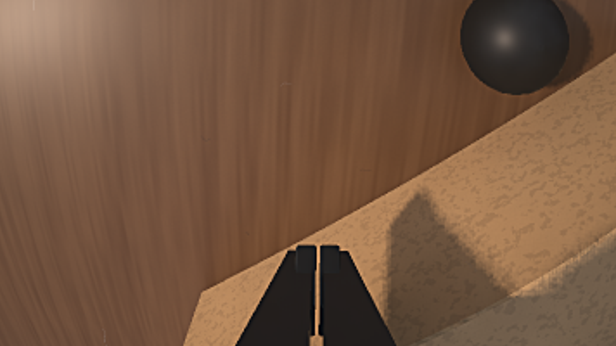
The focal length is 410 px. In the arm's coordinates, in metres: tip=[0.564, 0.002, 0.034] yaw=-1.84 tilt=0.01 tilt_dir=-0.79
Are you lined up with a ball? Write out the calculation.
Ball: pixel (514, 38)
Spot straight below the gripper: (319, 176)
Offset right in the picture ≈ 0.059 m
Offset up in the picture ≈ 0.065 m
Picture right, in the arm's axes = (cos(yaw), sin(yaw)) = (cos(-1.84), sin(-1.84)) = (-0.266, -0.964)
Picture up, in the arm's axes = (-sin(yaw), cos(yaw)) = (0.964, -0.266)
Move = offset right · picture right + offset up · picture up = 0.059 · (-0.266, -0.964) + 0.065 · (0.964, -0.266) = (0.047, -0.074) m
New position = tip + move = (0.564, 0.002) + (0.047, -0.074) = (0.611, -0.072) m
Length of the move = √(0.047² + (-0.074)²) = 0.088 m
Lined up (within 0.02 m)? 0.088 ≥ 0.02, so no
